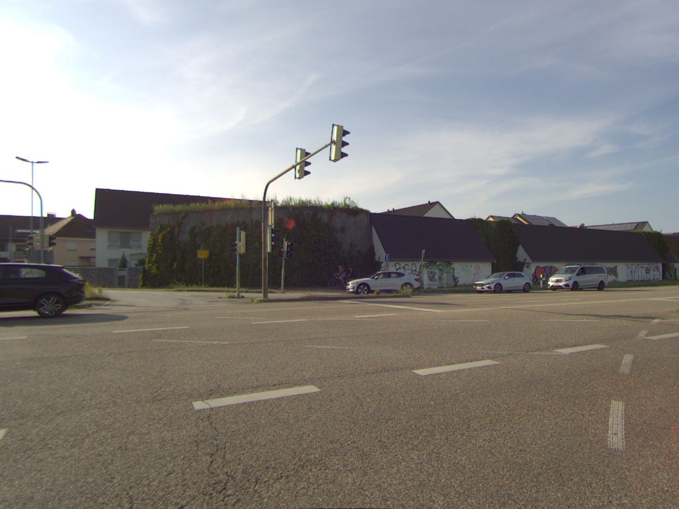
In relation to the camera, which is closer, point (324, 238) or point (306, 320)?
point (306, 320)

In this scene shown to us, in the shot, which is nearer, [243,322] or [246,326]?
[246,326]

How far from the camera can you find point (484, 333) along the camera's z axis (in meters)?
8.47

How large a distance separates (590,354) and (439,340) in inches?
96.2

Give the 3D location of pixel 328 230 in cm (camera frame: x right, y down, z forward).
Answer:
(-91, -192, 3464)

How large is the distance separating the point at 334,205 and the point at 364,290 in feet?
47.1

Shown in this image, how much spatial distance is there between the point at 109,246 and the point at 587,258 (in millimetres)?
52617

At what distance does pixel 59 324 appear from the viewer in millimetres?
9934

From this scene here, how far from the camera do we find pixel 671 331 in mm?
8779

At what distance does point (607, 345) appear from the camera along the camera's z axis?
7.16 metres

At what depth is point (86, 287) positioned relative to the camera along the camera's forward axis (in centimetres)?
1287

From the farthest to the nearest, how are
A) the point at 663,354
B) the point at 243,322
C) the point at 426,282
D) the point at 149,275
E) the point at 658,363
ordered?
1. the point at 149,275
2. the point at 426,282
3. the point at 243,322
4. the point at 663,354
5. the point at 658,363

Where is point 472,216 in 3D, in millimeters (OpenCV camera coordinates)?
(13683, -3729, 42655)

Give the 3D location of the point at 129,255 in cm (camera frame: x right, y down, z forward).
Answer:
(-2170, 15, 4399)

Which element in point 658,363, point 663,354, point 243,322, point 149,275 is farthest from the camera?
point 149,275

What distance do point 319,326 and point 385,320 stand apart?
1927 mm

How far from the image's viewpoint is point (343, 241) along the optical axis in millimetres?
35328

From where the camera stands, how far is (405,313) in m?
11.7

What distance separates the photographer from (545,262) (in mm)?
44201

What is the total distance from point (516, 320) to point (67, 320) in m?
11.2

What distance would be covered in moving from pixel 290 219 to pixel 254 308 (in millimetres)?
19766

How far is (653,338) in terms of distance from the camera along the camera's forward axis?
783 centimetres

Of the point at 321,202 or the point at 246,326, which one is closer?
the point at 246,326
